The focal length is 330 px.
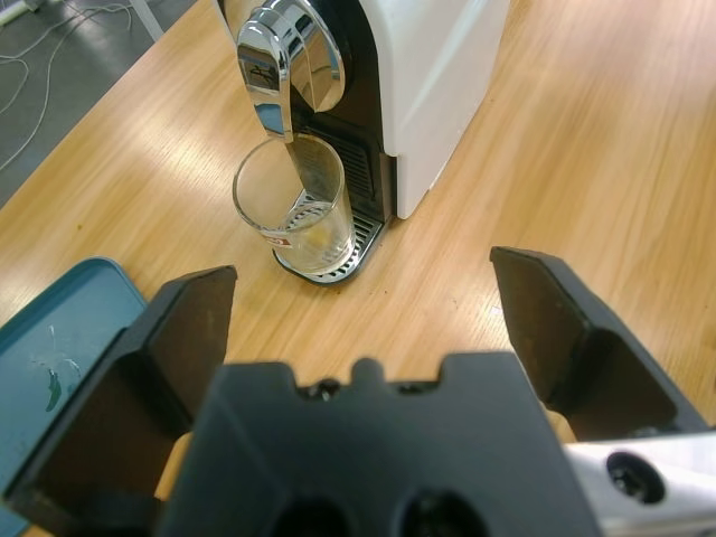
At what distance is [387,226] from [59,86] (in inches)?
84.93

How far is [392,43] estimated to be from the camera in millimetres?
140

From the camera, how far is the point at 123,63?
1.553 m

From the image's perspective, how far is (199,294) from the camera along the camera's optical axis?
95 mm

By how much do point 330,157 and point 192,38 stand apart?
37.2cm

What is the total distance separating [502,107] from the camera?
34.4 centimetres

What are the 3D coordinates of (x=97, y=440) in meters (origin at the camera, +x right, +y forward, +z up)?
(-0.051, 0.062, -0.028)

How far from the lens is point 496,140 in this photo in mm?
332

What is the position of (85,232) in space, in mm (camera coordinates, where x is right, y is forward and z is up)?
(-292, 343, 61)

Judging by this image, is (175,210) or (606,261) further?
(175,210)

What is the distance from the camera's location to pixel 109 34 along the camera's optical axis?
163.5cm

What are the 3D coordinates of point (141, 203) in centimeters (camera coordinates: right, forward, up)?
(-23.5, 34.8, 9.2)

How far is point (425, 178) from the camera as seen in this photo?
0.951 ft

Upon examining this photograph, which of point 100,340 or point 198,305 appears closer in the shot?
point 198,305

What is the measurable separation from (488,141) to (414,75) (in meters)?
0.192

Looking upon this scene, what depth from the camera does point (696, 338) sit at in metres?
0.257

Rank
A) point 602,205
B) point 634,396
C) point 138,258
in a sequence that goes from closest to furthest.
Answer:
point 634,396, point 602,205, point 138,258

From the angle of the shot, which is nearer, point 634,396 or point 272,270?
point 634,396

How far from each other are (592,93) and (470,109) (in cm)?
14.5

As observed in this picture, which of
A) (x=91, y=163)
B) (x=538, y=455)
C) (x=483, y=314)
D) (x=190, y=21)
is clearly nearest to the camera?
(x=538, y=455)

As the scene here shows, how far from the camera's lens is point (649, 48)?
1.154 feet

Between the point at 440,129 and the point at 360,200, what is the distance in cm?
8.1

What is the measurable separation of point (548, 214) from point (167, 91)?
45.0 cm
